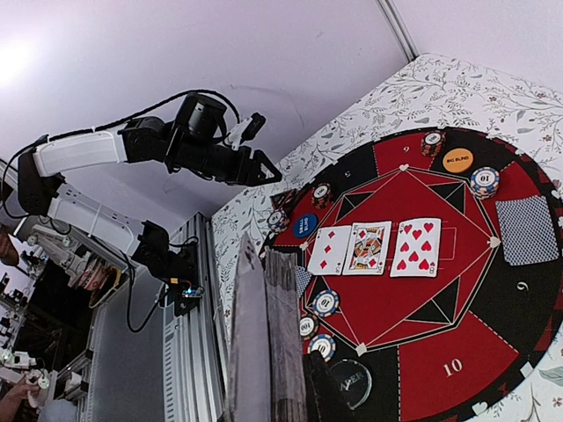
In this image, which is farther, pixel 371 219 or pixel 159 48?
pixel 159 48

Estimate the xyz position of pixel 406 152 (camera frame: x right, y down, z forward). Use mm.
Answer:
(209, -96, 472)

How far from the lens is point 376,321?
0.33 metres

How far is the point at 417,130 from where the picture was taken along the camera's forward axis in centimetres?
48.9

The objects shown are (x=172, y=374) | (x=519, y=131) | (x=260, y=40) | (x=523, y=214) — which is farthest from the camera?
(x=260, y=40)

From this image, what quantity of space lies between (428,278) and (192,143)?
398 millimetres

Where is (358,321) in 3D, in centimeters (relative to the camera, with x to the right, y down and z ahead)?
(9.3, 13.8, 34.5)

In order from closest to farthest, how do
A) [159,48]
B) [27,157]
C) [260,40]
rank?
[27,157] < [159,48] < [260,40]

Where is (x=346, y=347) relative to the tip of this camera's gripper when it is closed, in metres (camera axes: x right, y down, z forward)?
(0.075, 0.115, 0.238)

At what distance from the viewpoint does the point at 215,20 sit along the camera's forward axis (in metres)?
0.56

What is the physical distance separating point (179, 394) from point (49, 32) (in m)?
0.81

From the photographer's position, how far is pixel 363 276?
38.4 centimetres

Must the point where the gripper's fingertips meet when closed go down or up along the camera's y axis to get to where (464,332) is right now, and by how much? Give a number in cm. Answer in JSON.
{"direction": "down", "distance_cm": 7.7}

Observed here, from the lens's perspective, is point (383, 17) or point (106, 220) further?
point (383, 17)

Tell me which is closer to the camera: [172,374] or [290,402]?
[290,402]

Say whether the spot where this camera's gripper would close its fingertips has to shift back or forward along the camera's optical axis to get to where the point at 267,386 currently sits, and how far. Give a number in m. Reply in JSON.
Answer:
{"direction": "back", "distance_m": 0.025}

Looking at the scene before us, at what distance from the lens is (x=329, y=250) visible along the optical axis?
0.44 meters

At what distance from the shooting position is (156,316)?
620mm

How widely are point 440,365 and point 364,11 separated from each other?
0.75m

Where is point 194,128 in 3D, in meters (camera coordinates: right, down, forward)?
(-0.139, -0.127, 0.447)

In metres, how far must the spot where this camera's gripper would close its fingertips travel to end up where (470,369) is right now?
0.25

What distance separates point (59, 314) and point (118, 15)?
12.345ft

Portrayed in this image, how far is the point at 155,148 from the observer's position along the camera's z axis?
1.436 ft

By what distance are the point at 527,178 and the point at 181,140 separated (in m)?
0.51

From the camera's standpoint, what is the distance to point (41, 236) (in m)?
1.09

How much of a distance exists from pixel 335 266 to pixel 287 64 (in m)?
0.49

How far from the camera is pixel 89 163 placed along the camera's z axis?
0.43 meters
